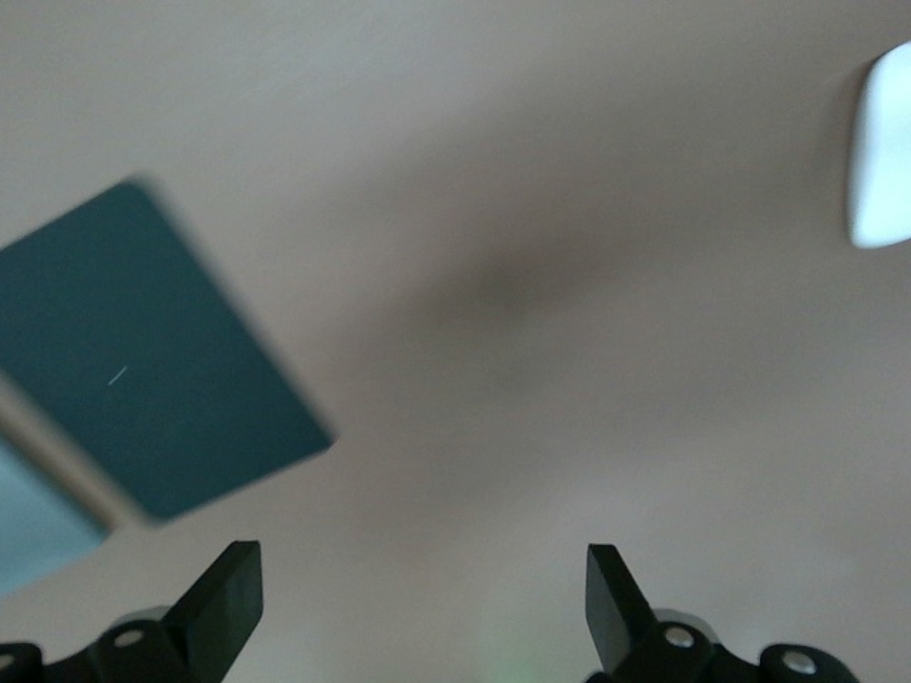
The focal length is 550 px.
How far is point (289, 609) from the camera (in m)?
0.459
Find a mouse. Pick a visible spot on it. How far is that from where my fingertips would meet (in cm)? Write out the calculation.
Where the fingertips would meet: pixel (425, 556), depth ≈ 16.4 cm
Mouse: pixel (883, 150), depth ≈ 31.1 cm
Forward = object depth − fingertip depth = 31.1 − 16.4 = 14.7 cm
Right of the fingertips ≈ 25.1 cm
Down from the fingertips ≈ -17.5 cm
Distance = √(forward² + right² + down²) = √(14.7² + 25.1² + (-17.5)²) = 33.9 cm
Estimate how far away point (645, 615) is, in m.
0.114
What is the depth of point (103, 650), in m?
0.101
